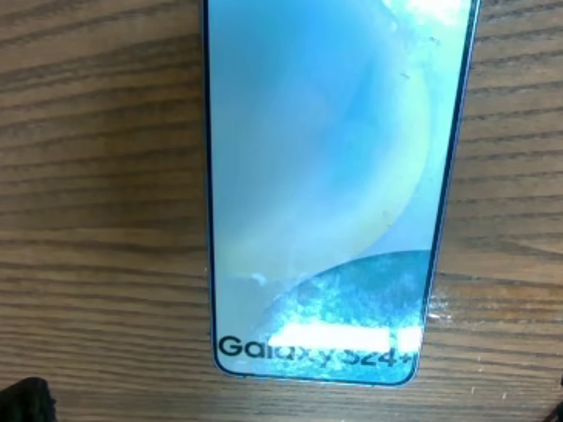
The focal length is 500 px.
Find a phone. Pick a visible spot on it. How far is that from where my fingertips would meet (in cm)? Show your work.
Where the fingertips would meet: pixel (292, 405), depth ≈ 9.5 cm
Phone: pixel (338, 26), depth ≈ 13.7 cm
Ahead = object depth - fingertip depth = 13.7 - 9.5 = 4.2 cm
Right of the fingertips ≈ 1.2 cm
Down from the fingertips ≈ -8.9 cm
Total distance = √(ahead² + right² + down²) = √(4.2² + 1.2² + (-8.9)²) = 9.9 cm
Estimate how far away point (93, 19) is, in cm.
14.8
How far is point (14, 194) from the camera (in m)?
0.172
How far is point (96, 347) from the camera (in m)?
0.196
